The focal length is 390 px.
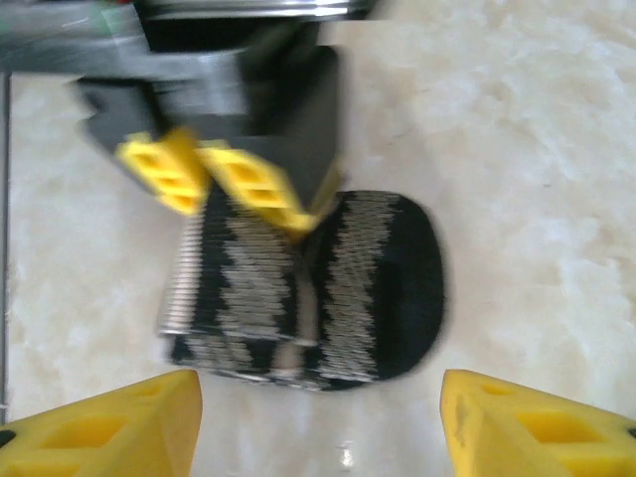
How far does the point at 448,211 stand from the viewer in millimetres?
191

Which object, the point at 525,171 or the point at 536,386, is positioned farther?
the point at 525,171

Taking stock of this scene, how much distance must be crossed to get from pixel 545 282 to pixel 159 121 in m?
0.173

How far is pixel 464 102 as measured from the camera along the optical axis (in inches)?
8.53

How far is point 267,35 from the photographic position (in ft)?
0.274

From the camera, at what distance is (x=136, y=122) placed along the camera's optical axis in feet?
0.336

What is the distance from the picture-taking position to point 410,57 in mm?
228

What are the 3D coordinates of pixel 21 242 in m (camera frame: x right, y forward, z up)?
(-0.135, 0.176, 0.000)

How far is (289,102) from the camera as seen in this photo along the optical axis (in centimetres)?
9.8

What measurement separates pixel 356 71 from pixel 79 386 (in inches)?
8.10

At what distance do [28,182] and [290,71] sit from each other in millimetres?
158

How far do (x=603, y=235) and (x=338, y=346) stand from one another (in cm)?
14.5

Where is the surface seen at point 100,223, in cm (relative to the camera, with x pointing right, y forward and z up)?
(-10.1, 18.1, 0.9)

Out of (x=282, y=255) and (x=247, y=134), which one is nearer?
(x=247, y=134)

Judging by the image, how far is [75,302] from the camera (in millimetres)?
167

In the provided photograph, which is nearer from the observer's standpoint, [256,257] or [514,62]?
[256,257]

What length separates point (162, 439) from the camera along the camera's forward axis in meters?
0.073
